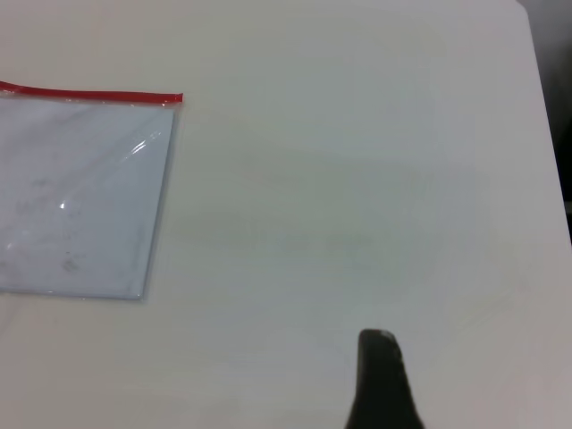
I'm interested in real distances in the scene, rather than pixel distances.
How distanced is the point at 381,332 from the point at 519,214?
0.624ft

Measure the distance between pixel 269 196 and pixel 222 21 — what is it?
24.4cm

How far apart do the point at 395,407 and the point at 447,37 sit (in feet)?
2.083

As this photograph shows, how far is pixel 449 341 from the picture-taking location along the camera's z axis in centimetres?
48.2

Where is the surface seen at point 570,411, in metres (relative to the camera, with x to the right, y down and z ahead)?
(0.242, 0.162, 0.458)

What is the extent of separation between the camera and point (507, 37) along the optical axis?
0.654m

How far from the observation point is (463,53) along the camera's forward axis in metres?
0.640

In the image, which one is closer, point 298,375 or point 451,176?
point 298,375

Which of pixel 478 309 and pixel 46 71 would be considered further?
pixel 46 71

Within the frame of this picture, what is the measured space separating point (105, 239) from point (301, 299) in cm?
19.4

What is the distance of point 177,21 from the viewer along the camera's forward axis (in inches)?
25.54

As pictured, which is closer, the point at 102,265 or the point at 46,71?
the point at 102,265

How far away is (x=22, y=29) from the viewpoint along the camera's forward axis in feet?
2.082

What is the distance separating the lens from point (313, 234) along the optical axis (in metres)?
0.526

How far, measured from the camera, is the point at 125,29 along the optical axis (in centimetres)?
64.0

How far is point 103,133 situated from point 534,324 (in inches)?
18.05

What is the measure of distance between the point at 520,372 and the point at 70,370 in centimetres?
38.4

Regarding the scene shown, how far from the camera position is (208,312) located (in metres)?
0.487

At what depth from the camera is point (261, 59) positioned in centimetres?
62.6

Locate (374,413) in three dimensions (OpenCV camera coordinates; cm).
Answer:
(1.6, 3.2, 9.1)

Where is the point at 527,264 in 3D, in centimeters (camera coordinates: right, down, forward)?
(23.3, 4.3, 51.9)
